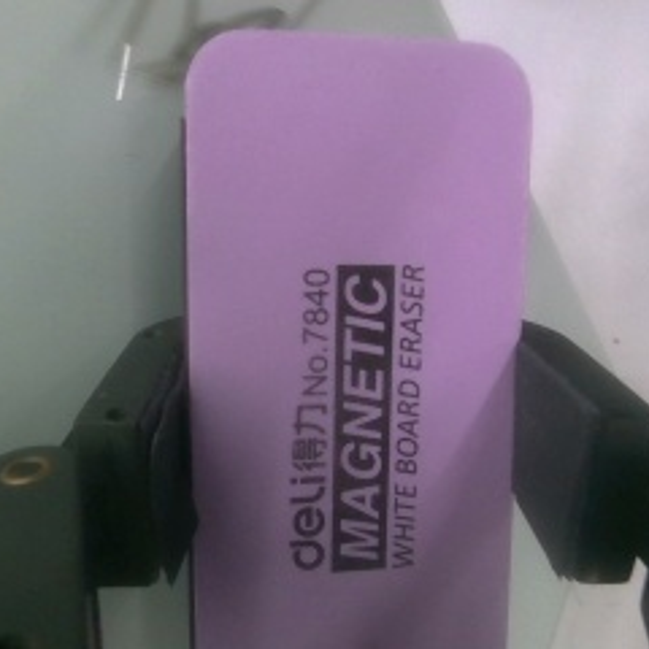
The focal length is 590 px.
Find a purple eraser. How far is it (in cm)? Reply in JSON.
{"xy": [361, 133], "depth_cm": 8.0}
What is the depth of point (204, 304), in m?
0.080
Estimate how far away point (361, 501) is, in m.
0.084
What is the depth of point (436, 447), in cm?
8.5
